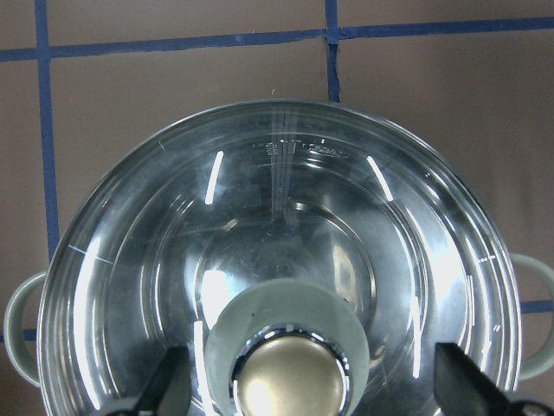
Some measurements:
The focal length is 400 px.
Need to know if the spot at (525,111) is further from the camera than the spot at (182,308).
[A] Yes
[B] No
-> A
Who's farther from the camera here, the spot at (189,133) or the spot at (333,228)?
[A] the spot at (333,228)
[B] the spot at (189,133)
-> A
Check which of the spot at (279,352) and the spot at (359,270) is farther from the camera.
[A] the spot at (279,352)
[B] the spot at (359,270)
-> B
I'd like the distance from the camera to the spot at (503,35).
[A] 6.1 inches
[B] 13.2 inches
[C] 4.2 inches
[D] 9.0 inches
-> B
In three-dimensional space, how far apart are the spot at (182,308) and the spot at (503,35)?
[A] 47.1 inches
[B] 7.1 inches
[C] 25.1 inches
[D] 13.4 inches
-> D
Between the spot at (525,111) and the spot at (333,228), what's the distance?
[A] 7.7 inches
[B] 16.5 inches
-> A
